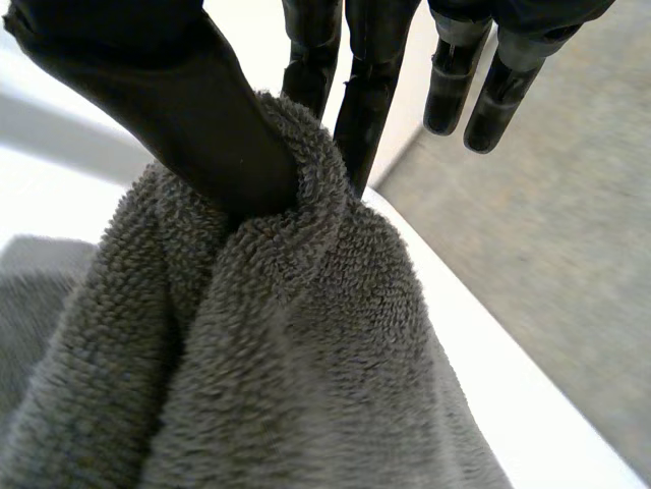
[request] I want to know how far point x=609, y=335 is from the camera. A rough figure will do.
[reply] 54 cm.
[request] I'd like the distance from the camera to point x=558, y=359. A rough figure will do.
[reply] 58 cm.
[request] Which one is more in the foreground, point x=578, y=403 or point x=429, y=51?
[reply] Point x=578, y=403.
